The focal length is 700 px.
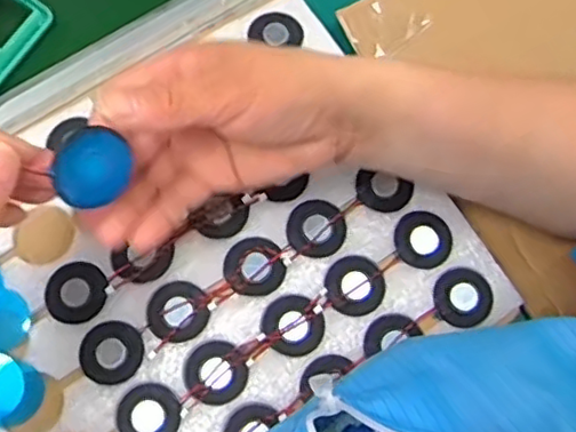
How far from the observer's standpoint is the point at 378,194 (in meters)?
0.409

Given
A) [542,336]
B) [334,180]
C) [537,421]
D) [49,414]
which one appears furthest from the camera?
[334,180]

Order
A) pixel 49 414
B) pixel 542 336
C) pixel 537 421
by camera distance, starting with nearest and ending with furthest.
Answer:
1. pixel 537 421
2. pixel 542 336
3. pixel 49 414

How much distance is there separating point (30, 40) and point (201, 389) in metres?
0.275

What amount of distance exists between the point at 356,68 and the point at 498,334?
14.5 centimetres

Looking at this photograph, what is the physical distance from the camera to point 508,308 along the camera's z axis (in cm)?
39.9

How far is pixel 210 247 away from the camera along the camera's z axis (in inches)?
15.78

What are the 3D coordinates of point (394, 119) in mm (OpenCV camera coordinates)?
(51, -46, 332)

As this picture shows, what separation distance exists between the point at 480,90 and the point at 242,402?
20.4 cm

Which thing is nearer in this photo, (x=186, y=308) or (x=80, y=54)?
(x=186, y=308)

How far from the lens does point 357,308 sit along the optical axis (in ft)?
1.288

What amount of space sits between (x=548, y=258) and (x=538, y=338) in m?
0.125

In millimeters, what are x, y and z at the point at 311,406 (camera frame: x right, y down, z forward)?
(11, 85, 312)

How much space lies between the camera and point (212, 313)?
0.389 meters

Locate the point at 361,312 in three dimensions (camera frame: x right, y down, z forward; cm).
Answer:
(4.2, 5.4, 39.3)

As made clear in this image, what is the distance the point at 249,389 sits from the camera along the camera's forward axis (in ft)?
1.245

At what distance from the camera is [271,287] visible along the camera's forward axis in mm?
393

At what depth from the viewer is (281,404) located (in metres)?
0.378

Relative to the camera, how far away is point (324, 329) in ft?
1.274

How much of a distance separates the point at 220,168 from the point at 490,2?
29.1 centimetres

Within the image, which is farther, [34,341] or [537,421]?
[34,341]

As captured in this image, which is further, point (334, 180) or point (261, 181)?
point (334, 180)

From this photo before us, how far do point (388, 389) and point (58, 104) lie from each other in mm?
294
